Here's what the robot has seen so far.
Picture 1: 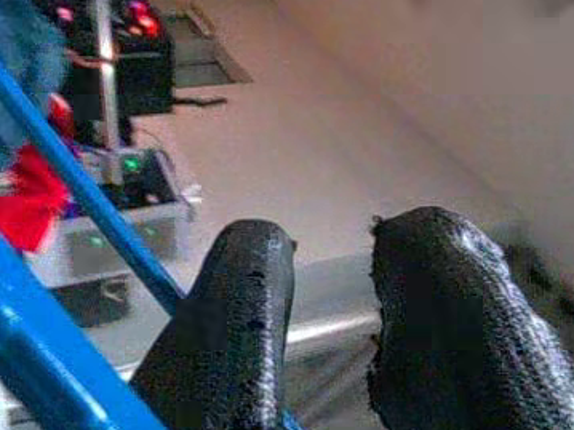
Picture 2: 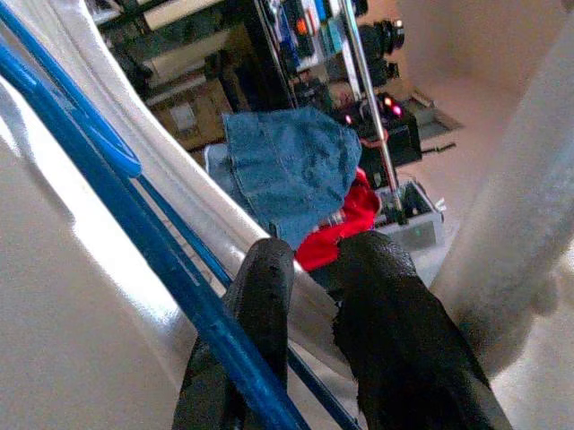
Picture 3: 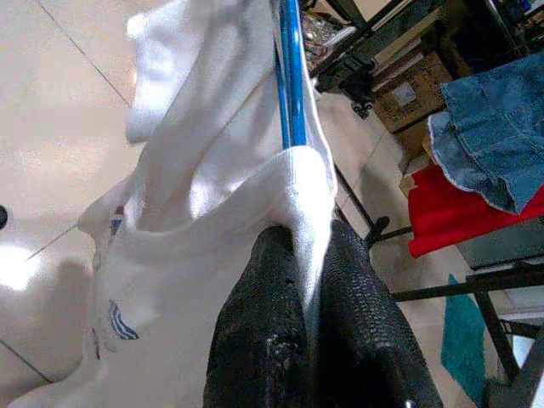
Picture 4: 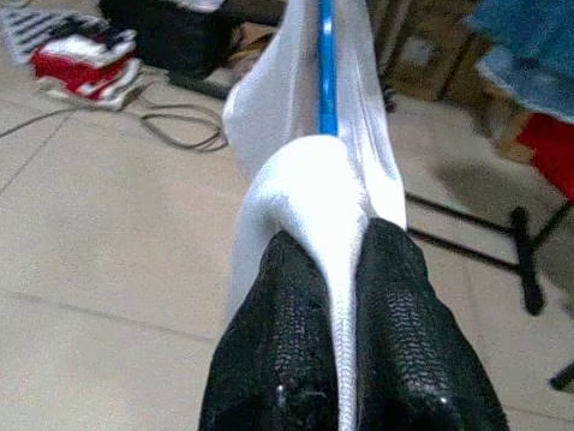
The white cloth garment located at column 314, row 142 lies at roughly 3.9 in from the camera.
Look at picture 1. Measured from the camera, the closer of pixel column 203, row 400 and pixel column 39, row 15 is pixel column 203, row 400.
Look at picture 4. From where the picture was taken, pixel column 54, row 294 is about 36.5 in away.
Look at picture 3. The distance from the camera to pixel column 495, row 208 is 35.3 in.
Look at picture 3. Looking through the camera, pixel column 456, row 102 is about 39.7 in away.
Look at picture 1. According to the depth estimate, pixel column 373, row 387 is 3.3 in from the camera.
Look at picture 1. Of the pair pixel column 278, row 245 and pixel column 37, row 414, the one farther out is pixel column 278, row 245.
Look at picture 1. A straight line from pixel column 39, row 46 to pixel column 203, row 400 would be 36.5 in long.
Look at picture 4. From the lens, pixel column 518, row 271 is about 47.2 in away.
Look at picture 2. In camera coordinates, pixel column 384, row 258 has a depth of 2.9 in.
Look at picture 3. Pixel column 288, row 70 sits 4.3 in from the camera.
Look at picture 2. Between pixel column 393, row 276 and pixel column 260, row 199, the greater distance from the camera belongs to pixel column 260, row 199.
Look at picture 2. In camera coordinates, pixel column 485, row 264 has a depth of 2.6 in.
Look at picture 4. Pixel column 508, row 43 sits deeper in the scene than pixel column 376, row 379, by 35.3 in.
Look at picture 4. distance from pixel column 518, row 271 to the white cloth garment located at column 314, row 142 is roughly 49.2 in
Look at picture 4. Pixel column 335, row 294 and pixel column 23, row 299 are 38.7 in apart.
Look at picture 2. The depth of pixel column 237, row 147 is 36.6 in.
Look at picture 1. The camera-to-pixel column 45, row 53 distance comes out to 35.0 in.
